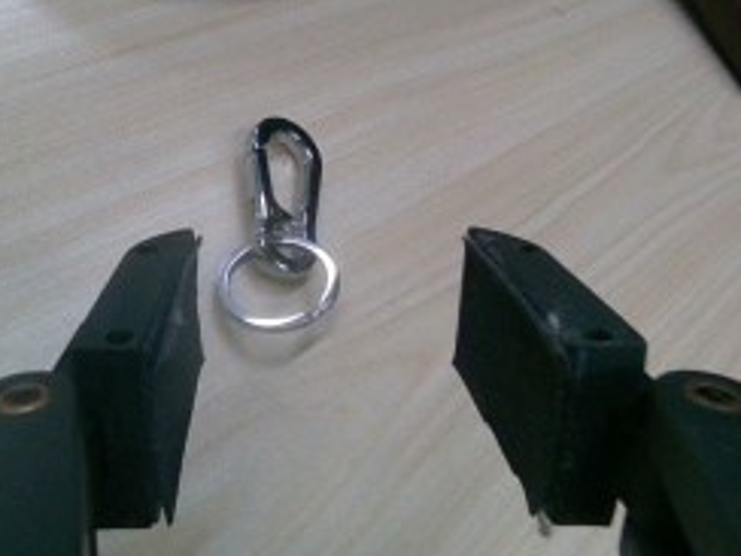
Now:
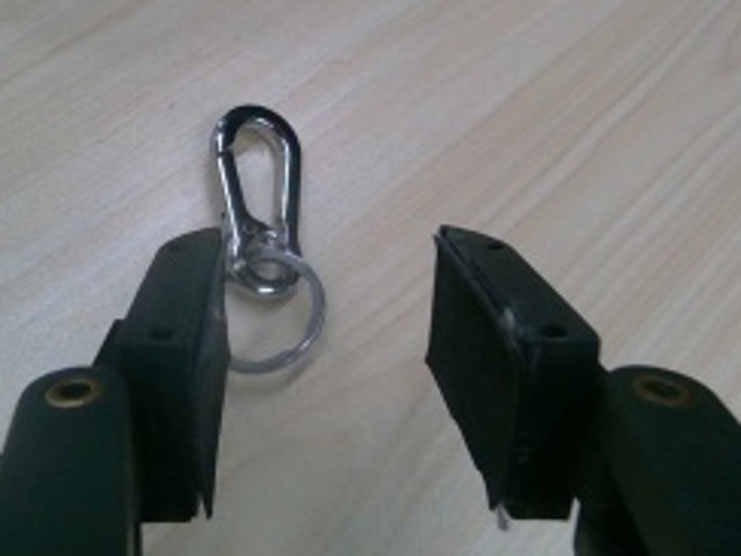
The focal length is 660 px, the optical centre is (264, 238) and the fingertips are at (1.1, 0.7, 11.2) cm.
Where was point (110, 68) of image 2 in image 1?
[162, 75]
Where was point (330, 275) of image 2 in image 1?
[341, 268]
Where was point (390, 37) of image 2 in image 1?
[399, 96]
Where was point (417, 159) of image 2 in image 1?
[418, 192]
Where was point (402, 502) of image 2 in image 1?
[396, 474]
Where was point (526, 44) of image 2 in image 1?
[510, 121]
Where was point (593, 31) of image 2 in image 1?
[564, 122]
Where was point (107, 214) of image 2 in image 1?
[148, 187]
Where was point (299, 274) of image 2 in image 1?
[315, 260]
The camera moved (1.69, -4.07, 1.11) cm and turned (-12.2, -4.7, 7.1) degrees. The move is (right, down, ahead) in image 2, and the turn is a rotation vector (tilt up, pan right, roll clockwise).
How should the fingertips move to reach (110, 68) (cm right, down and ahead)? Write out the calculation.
Same point in image 1: (162, 75)
Lens distortion: small
Without the rotation = (162, 75) rotated by (12.2, 4.7, -7.1) degrees = (181, -70)
Shift in y = -70 - 68 = -138 px
Pixels from centre = -70 - 238 = -308 px
Depth = (focal length × move down - pixels from centre × move ahead) / shift = (660 × (-4.07) - (-308) × 1.11) / (-138) = (-2686.2 - (-341.88)) / (-138) = -2344.32 / (-138) = 17.0 cm
Right of the camera = (x - centre x) × depth / focal length = (110 - 264) × 17.0 / 660 = -4.0 cm
Down from the camera = (y - centre y) × depth / focal length = (68 - 238) × 17.0 / 660 = -4.4 cm
From the fingertips = (right, down, depth) - fingertips = (-4.0, -4.4, 17.0) - (1.1, 0.7, 11.2) = (-5.1, -5.1, 5.8) cm
Between the fingers? no
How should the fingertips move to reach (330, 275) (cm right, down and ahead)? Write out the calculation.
Same point in image 1: (341, 268)
Lens distortion: small
Without the rotation = (341, 268) rotated by (12.2, 4.7, -7.1) degrees = (393, 113)
Shift in y = 113 - 275 = -162 px
Pixels from centre = 113 - 238 = -125 px
Depth = (focal length × move down - pixels from centre × move ahead) / shift = (660 × (-4.07) - (-125) × 1.11) / (-162) = (-2686.2 - (-138.75)) / (-162) = -2547.45 / (-162) = 15.7 cm
Right of the camera = (x - centre x) × depth / focal length = (330 - 264) × 15.7 / 660 = 1.6 cm
Down from the camera = (y - centre y) × depth / focal length = (275 - 238) × 15.7 / 660 = 0.9 cm
From the fingertips = (right, down, depth) - fingertips = (1.6, 0.9, 15.7) - (1.1, 0.7, 11.2) = (0.5, 0.2, 4.5) cm
Between the fingers? no
